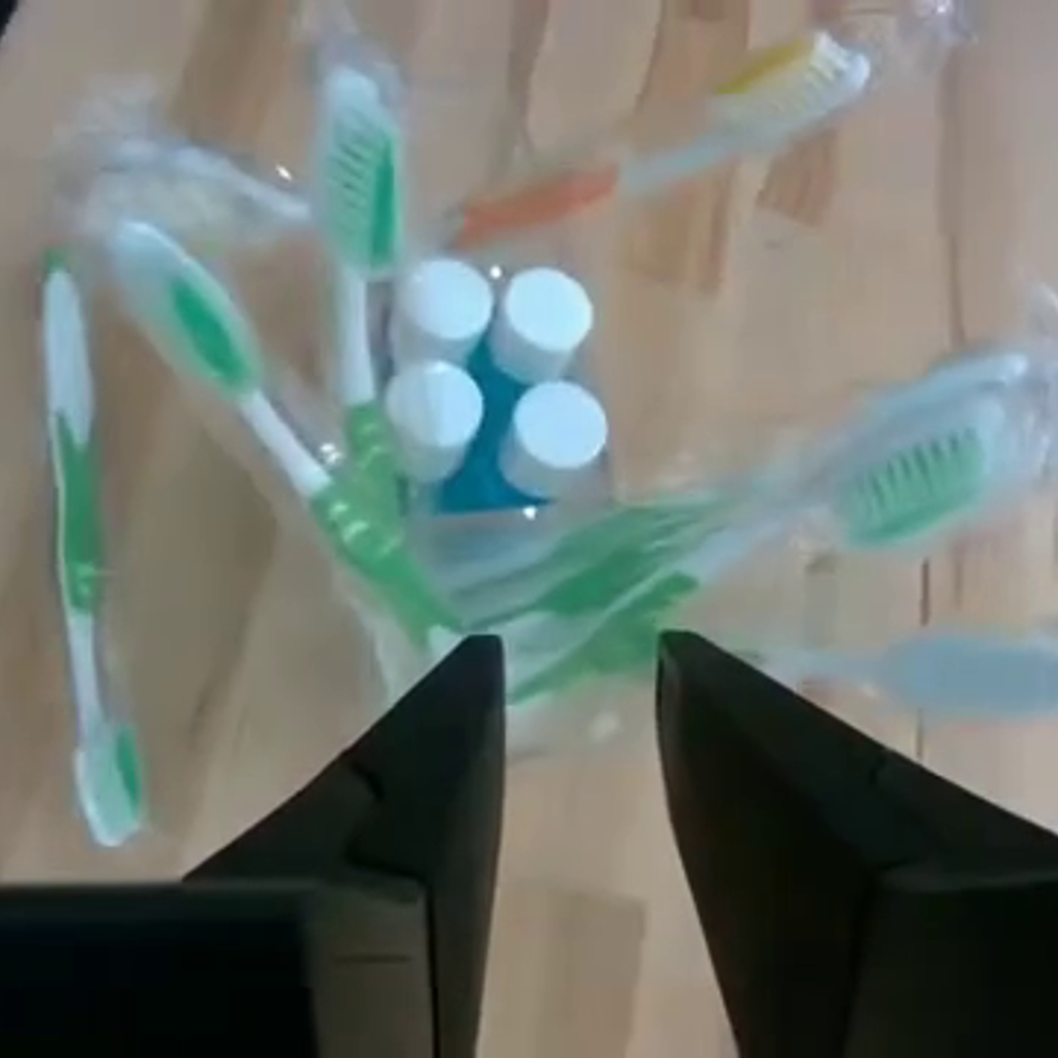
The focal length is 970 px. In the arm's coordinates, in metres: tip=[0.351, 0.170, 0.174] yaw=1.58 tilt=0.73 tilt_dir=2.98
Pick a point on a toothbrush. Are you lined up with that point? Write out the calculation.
Toothbrush: at (110, 783)
Going straight down, the gripper lands at: (446, 804)
Error right in the picture ≈ -0.092 m
Error up in the picture ≈ 0.003 m
Picture right, in the arm's axes = (cos(yaw), sin(yaw)) = (cos(1.58), sin(1.58)) = (-0.009, 1.000)
Picture up, in the arm's axes = (-sin(yaw), cos(yaw)) = (-1.000, -0.009)
Move = error right × picture right + error up × picture up = -0.092 × (-0.009, 1.000) + 0.003 × (-1.000, -0.009) = (-0.002, -0.092) m
New position = tip + move = (0.351, 0.170) + (-0.002, -0.092) = (0.349, 0.078) m
Length of the move = √((-0.002)² + (-0.092)²) = 0.092 m
Lined up (within 0.02 m)? 0.092 ≥ 0.02, so no
